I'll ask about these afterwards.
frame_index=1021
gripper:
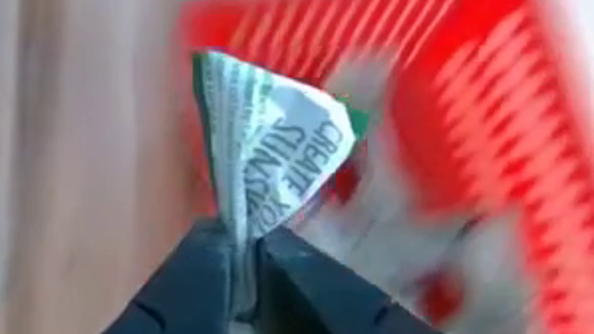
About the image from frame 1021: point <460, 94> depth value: 219 millimeters.
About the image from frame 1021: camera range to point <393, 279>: 202 millimeters.
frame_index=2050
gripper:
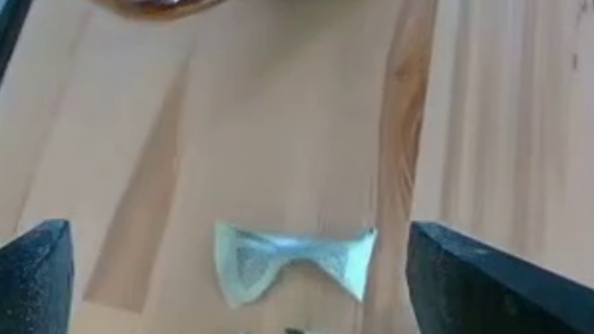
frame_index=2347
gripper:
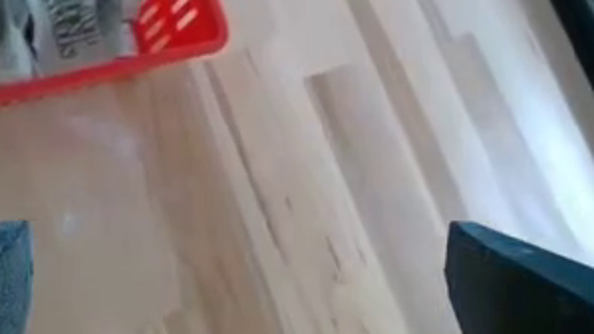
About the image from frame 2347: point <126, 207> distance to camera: 257 millimeters.
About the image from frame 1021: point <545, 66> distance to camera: 221 millimeters.
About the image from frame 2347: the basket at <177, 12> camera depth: 249 millimeters.
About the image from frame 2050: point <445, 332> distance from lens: 100 millimeters.
